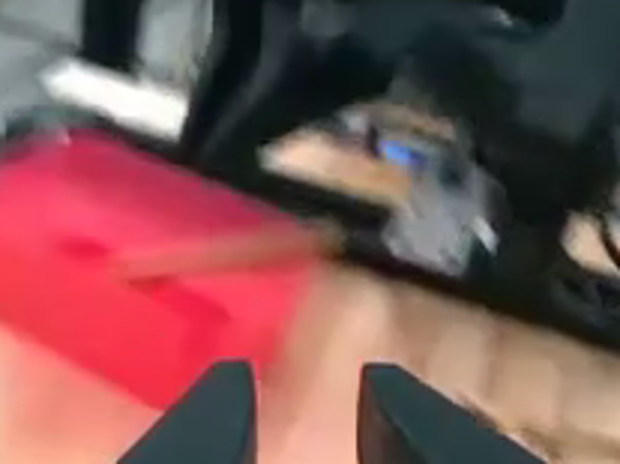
Question: What's the 3D distance pixel (280, 40) to pixel (543, 267)? Tell me briefly.
Answer: Pixel (280, 40) and pixel (543, 267) are 0.337 m apart.

Question: What depth does the camera see pixel (336, 435) at? Answer in a sentence.
Answer: From the viewpoint of this photo, pixel (336, 435) is 0.513 m away.

Question: closer one? pixel (543, 267) / pixel (486, 456)
Answer in a sentence.
Answer: When pixel (543, 267) and pixel (486, 456) are compared by distance to the camera, the closer is pixel (486, 456).

Question: What's the as-the-crow-flies distance from pixel (22, 217) to pixel (289, 151)? Answer in a sentence.
Answer: Measured point to point, pixel (22, 217) and pixel (289, 151) are 0.257 m apart.

Question: the depth at pixel (393, 321)? Tell me briefly.
Answer: The picture puts pixel (393, 321) at a depth of 0.618 m.

Question: Does pixel (280, 40) or pixel (289, 151) sit farther from the camera? Answer in a sentence.
Answer: Between pixel (280, 40) and pixel (289, 151), the greater distance from the camera belongs to pixel (289, 151).

